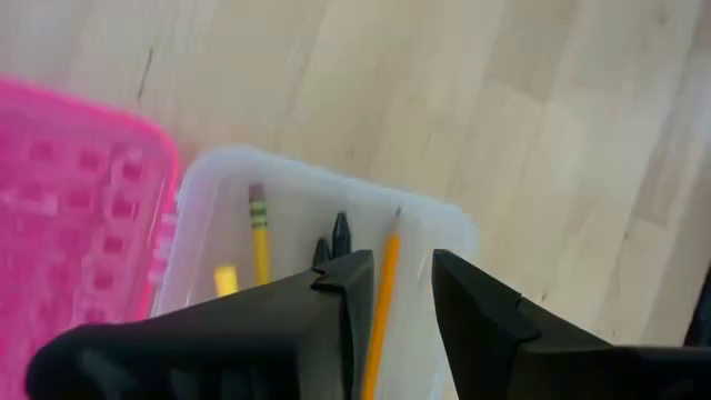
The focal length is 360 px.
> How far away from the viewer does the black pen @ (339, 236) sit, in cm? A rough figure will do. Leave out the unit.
19
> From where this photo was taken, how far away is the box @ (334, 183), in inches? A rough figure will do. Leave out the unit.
8
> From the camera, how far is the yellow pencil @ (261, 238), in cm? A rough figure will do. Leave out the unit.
18
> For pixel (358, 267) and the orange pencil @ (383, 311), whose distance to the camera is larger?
orange pencil @ (383, 311)
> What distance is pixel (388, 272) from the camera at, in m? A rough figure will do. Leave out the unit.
0.20
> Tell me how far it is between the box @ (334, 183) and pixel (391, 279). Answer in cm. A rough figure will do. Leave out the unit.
6
